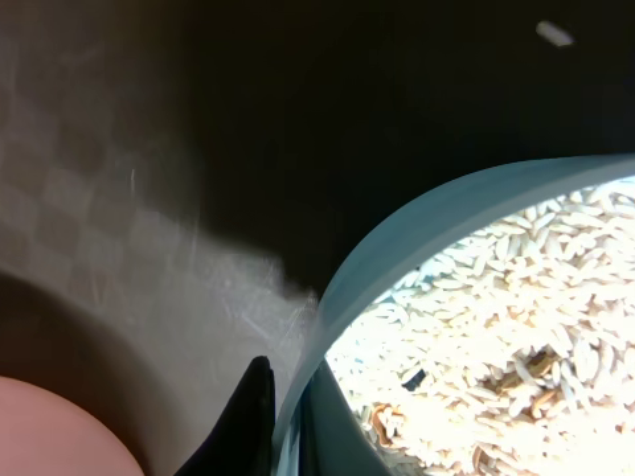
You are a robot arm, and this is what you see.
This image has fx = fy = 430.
straight-line distance the surface at x=135, y=348 to the surface at x=74, y=233 (metres): 0.04
the surface at x=74, y=233 range from camera (metres): 0.11
the surface at x=135, y=348 z distance from camera (metres): 0.13
